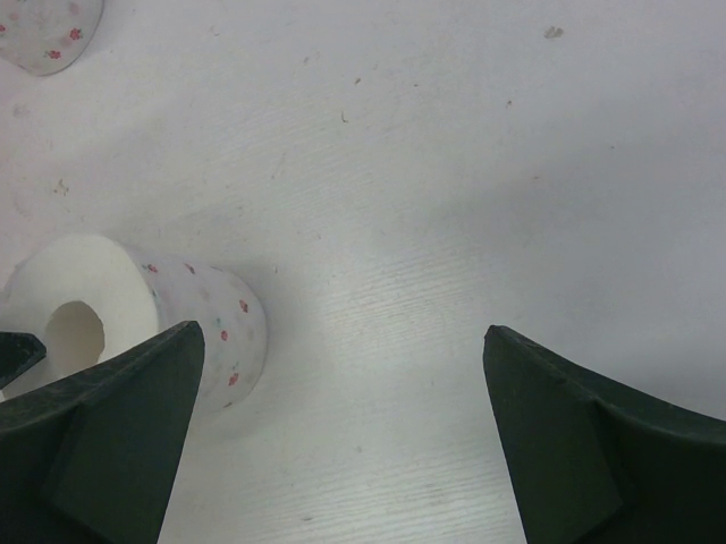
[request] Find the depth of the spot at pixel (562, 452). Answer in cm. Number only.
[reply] 9.5
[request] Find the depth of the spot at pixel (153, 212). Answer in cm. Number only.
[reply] 38.1
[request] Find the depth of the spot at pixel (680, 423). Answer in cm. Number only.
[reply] 7.6
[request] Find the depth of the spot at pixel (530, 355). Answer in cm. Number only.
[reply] 11.3
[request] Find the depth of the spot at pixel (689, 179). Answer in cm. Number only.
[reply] 28.2
